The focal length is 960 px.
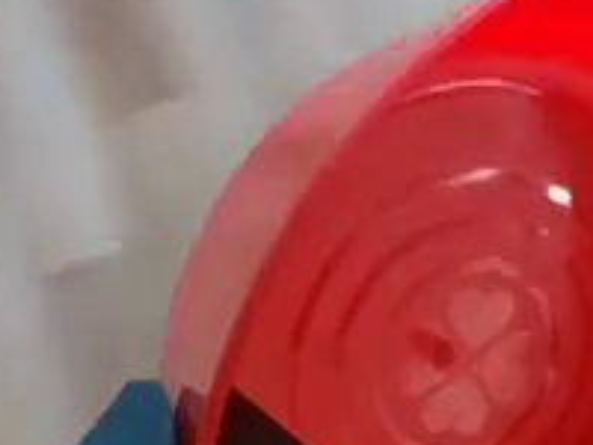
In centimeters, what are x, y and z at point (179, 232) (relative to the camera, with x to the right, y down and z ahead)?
(-4.5, 0.4, 36.5)

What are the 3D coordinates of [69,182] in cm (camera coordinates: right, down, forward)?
(-8.7, -1.5, 36.0)

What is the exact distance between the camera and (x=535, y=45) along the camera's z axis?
0.140m

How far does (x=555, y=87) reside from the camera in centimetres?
14.5

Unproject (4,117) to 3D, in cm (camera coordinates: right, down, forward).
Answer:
(-11.3, -4.1, 36.0)

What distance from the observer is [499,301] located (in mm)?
150

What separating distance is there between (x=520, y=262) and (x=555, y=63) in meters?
0.029

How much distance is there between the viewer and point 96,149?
0.365 m

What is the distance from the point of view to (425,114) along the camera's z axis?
13.8cm

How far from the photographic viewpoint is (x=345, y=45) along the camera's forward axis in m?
0.394

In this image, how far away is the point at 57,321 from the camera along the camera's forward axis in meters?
0.349

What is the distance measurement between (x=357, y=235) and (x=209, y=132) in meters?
0.244

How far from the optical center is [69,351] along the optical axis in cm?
34.8

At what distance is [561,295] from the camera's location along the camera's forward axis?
15.3 cm

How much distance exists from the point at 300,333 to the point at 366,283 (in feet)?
0.039
